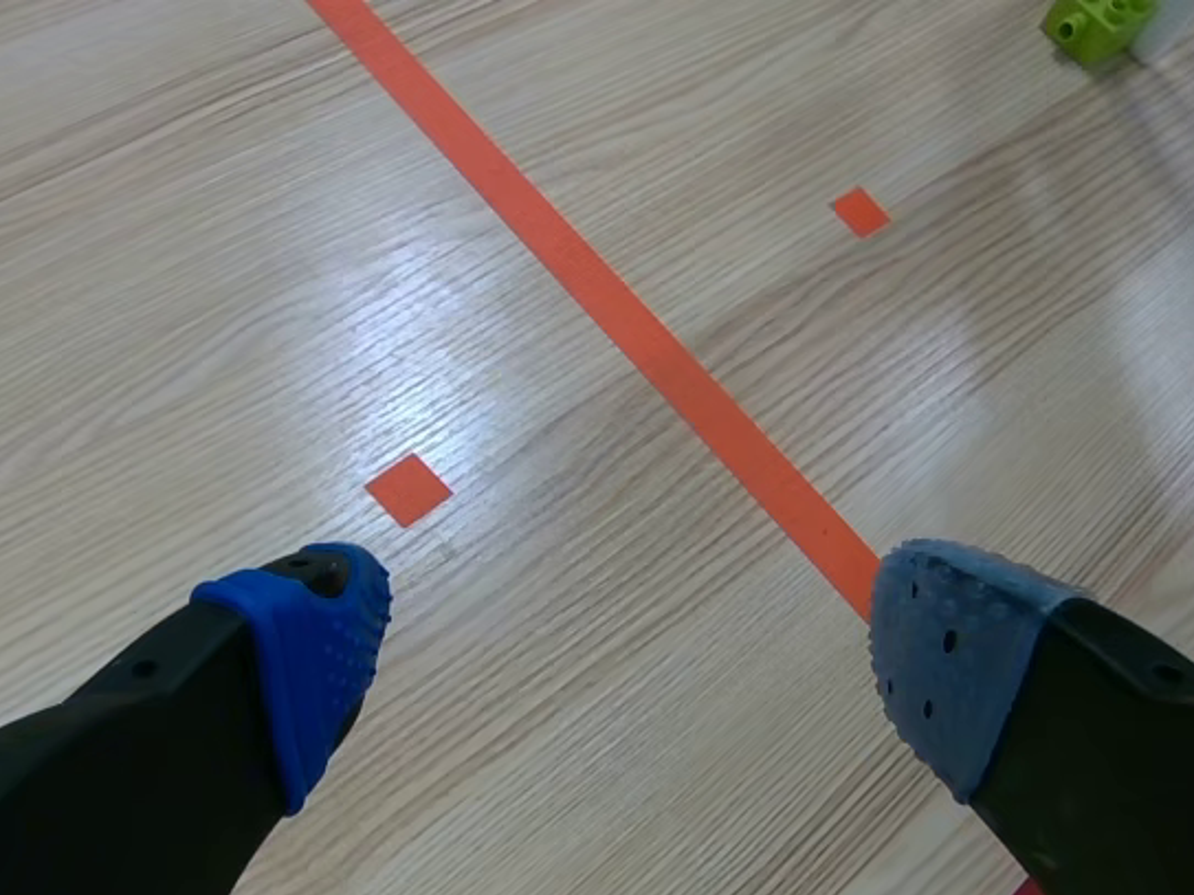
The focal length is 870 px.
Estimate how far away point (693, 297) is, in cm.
31.3
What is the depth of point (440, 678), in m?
0.25
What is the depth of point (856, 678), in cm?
26.9
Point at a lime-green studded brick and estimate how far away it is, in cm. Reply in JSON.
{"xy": [1093, 31], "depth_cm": 37.5}
